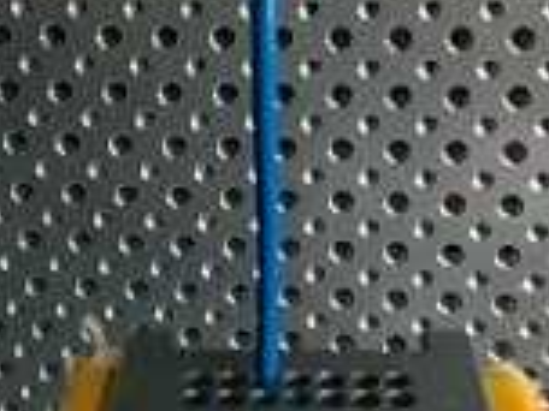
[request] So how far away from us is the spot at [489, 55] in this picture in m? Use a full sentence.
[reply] The camera sees the spot at [489, 55] at a depth of 0.363m.
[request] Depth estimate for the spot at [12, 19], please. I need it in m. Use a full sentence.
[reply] The camera depth at the spot at [12, 19] is 0.381m.
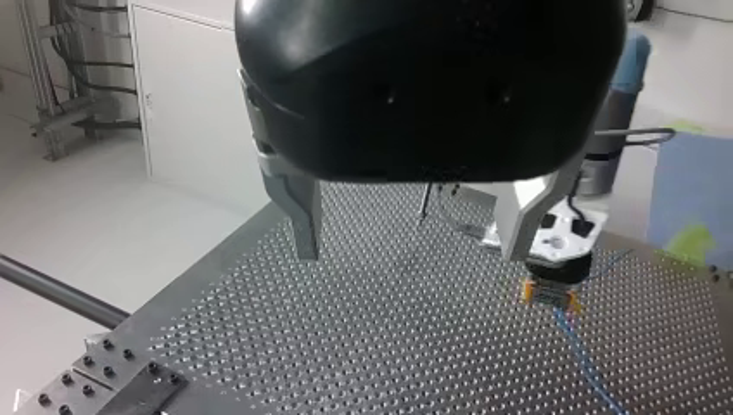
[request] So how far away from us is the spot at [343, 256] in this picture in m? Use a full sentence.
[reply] The camera sees the spot at [343, 256] at a depth of 0.849m.
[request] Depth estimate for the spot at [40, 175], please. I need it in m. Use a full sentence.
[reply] The camera depth at the spot at [40, 175] is 2.125m.
